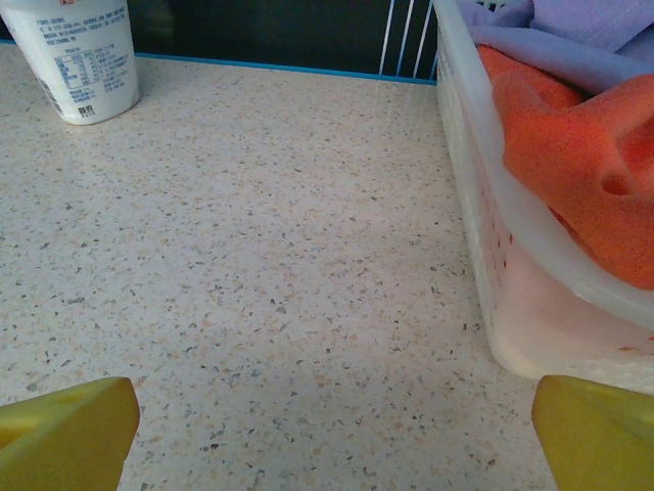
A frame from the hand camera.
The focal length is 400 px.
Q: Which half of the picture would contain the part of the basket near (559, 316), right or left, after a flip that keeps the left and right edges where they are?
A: right
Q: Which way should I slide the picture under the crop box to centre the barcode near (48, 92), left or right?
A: right
